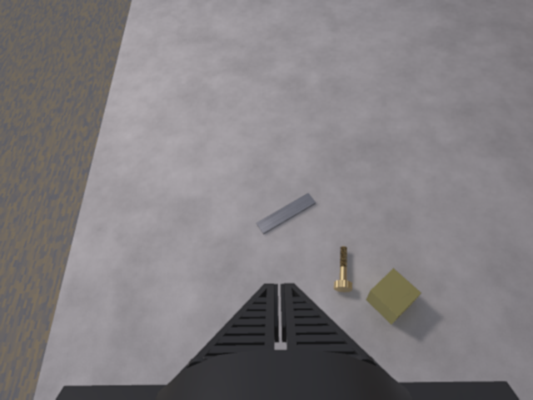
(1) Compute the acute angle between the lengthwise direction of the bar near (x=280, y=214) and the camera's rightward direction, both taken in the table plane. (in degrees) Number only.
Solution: 31
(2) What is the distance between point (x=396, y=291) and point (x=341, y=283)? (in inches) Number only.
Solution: 2.1
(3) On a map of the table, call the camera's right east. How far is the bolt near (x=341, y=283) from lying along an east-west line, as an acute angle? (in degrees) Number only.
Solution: 83
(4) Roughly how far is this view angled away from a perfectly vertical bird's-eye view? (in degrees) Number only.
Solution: 31
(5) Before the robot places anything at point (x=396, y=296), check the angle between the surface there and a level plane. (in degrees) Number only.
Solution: 0
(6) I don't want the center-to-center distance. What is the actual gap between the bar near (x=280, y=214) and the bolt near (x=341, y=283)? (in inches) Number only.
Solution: 2.6
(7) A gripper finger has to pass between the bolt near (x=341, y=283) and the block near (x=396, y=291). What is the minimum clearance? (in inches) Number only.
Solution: 0.6
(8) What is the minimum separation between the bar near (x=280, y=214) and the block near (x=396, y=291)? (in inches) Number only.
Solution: 4.7
